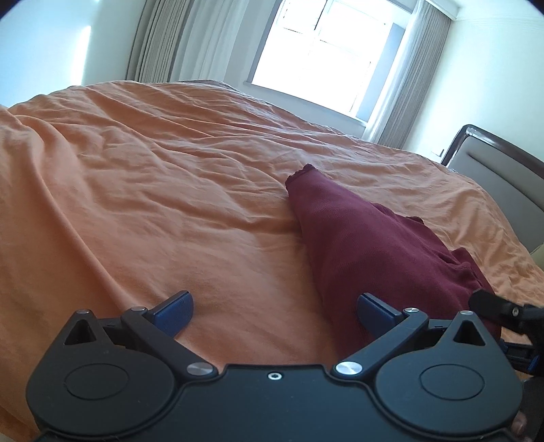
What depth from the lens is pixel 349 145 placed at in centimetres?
77.6

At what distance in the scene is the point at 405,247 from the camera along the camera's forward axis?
20.2 cm

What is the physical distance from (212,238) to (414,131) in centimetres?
302.6

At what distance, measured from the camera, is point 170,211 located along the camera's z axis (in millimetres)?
224

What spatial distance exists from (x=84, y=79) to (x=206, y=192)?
2.329 meters

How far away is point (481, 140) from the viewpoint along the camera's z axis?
51.70 inches

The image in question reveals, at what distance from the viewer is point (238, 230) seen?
252mm

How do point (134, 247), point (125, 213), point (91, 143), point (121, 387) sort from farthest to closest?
point (91, 143)
point (125, 213)
point (134, 247)
point (121, 387)

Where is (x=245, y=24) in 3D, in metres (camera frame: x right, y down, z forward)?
(-0.315, -2.213, 2.002)

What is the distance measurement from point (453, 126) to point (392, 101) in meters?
0.820

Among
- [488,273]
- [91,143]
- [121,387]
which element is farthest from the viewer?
[488,273]

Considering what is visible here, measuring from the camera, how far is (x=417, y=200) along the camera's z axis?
22.02 inches

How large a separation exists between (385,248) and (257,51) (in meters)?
2.826

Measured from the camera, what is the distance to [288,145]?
50.3 centimetres

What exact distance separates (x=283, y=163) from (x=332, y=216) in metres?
0.210

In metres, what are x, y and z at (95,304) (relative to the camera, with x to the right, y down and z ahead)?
(-0.100, 0.039, 0.112)

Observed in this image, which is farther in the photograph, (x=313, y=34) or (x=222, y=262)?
(x=313, y=34)

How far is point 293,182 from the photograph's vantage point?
322 mm

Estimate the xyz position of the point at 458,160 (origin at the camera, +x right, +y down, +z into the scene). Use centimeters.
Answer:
(140.2, -56.3, 152.9)

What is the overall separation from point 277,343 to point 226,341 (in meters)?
0.033

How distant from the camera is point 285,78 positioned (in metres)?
2.878

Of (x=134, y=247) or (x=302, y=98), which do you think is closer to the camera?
(x=134, y=247)
